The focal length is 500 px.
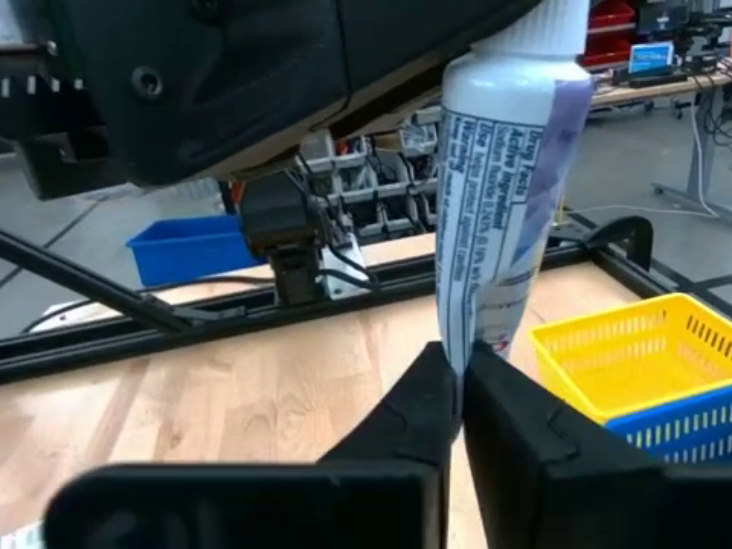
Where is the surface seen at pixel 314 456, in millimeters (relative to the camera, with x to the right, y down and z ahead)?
(-40, 144, 393)

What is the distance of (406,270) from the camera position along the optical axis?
62.1cm

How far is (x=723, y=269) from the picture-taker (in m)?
2.101

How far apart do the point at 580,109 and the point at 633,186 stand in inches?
141.16

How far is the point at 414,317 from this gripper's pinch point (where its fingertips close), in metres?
0.445

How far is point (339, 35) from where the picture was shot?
7.2 cm

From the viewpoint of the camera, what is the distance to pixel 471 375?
87 mm

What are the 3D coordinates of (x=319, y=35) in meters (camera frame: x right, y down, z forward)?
(-0.007, -0.035, 0.074)

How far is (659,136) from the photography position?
403.2cm

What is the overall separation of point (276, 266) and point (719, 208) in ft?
9.405

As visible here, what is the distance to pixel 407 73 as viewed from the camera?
7.4 centimetres

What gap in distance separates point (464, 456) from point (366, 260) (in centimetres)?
35.8

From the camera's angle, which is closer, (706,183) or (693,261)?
(693,261)

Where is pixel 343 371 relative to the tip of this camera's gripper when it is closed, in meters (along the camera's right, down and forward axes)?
(-0.040, 0.076, 0.378)

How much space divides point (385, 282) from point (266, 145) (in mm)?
508

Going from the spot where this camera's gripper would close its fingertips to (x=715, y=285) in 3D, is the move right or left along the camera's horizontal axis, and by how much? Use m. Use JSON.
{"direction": "right", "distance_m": 1.493}

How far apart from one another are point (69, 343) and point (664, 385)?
62.6cm

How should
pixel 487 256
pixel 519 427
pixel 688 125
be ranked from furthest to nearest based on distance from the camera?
pixel 688 125, pixel 487 256, pixel 519 427

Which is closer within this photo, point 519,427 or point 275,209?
point 519,427

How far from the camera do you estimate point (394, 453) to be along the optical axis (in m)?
0.059

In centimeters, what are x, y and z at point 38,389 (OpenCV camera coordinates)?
(-34.3, 12.1, 54.2)

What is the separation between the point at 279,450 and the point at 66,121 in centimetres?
35.3

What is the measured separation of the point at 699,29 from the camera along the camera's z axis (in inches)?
101.80

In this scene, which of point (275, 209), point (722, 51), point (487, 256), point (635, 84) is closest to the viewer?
point (487, 256)

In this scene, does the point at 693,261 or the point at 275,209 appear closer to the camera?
the point at 275,209

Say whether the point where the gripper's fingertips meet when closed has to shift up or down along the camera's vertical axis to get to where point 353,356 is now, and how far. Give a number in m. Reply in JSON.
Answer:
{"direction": "down", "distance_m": 0.064}

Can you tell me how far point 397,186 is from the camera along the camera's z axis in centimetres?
217.1
